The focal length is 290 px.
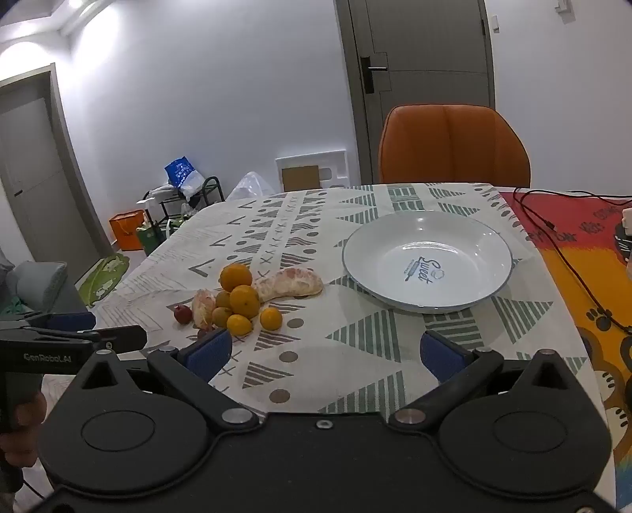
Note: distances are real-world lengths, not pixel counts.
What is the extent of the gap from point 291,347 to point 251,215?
0.376 m

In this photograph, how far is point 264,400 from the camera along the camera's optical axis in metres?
0.239

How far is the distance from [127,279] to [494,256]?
594 millimetres

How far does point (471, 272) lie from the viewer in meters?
0.329

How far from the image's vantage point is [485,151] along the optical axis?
74.4 centimetres

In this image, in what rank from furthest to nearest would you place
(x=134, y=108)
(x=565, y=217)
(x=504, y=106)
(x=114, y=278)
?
(x=114, y=278) > (x=134, y=108) > (x=504, y=106) > (x=565, y=217)

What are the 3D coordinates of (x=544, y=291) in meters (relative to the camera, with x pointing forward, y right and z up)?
(0.271, 0.255, -0.036)

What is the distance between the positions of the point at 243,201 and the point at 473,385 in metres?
0.676

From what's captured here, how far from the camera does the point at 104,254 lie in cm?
229.5

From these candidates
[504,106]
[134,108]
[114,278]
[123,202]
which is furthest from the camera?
[123,202]

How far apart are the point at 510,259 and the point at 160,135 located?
2300 mm

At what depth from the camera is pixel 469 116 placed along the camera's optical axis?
73.9cm

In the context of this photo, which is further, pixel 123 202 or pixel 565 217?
pixel 123 202

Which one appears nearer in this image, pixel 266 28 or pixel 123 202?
pixel 266 28

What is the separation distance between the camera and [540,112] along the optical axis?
0.910 m

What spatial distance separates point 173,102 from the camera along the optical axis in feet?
5.462

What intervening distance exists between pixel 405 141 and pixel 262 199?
0.425 m

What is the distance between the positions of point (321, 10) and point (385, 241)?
1670mm

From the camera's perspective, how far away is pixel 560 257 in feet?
1.092

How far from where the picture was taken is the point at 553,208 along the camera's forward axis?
0.455 meters

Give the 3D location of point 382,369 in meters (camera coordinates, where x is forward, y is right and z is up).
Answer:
(0.251, 0.052, -0.099)

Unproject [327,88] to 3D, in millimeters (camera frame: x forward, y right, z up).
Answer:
(1541, 18, 1028)
